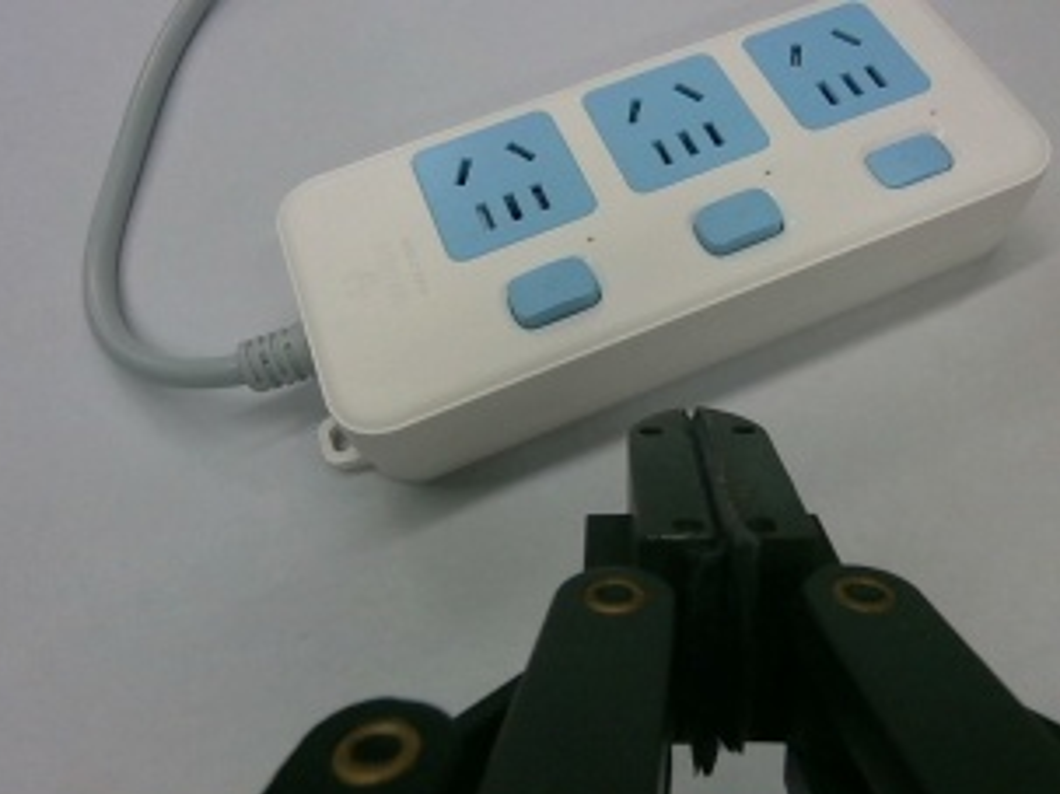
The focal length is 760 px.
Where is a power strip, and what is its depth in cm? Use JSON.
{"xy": [585, 243], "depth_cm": 16.0}
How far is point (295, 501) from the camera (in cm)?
17.1
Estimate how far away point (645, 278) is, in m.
0.156
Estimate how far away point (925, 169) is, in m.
0.165
